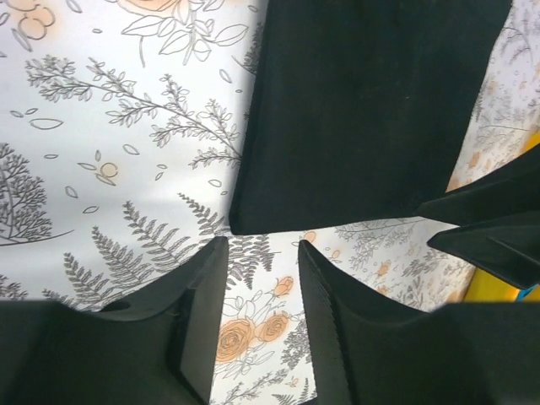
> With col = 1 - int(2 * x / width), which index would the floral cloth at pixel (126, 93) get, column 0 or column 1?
column 1
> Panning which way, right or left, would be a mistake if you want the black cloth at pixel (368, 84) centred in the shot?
left
